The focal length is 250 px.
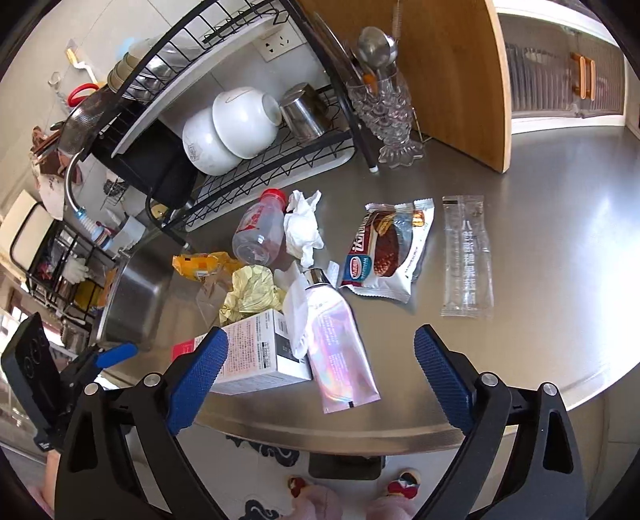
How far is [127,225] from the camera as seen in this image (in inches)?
26.97

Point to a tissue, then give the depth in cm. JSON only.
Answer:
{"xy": [302, 228], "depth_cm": 30.3}

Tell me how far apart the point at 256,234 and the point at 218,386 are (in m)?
0.173

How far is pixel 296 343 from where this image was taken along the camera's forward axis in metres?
0.180

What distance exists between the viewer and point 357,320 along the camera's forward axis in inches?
9.01

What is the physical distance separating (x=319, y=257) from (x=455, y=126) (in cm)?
24.7

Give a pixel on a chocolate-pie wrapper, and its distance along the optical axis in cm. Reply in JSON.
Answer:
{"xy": [384, 248], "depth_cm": 22.0}

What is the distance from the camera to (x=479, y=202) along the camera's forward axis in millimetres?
225

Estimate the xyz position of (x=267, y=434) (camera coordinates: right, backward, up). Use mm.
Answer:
(-53, -203, -175)

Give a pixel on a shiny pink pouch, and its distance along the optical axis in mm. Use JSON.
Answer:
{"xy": [340, 344], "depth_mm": 214}

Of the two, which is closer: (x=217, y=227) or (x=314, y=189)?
(x=314, y=189)

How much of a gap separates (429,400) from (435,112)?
333mm

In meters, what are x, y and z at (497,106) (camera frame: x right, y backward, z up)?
(0.179, -0.160, 0.158)

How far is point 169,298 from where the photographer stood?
415 millimetres

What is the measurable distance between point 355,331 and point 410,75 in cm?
31.9

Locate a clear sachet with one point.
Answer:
(466, 256)

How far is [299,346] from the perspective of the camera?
179mm

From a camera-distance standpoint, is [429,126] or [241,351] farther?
[429,126]

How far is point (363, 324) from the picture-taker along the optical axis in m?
0.225

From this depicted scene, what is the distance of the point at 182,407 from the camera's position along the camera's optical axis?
0.064m

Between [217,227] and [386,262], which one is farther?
[217,227]
